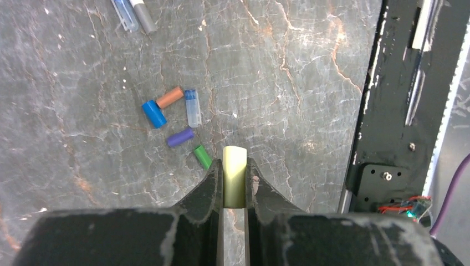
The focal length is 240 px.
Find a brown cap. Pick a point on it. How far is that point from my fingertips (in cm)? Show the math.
Where the fingertips would meet: at (235, 163), depth ≈ 14.9 cm
Brown cap: at (175, 93), depth ≈ 26.8 cm
Ahead = object depth - fingertip depth = 26.8 - 14.9 = 11.9 cm
Right of the fingertips ≈ -6.9 cm
Down from the fingertips ≈ -6.3 cm
Total distance = √(ahead² + right² + down²) = √(11.9² + (-6.9)² + (-6.3)²) = 15.1 cm
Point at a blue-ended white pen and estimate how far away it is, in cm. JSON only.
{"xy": [126, 15], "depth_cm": 25.5}
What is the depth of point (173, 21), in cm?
26.4
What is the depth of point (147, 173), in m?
0.29
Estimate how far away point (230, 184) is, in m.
0.12
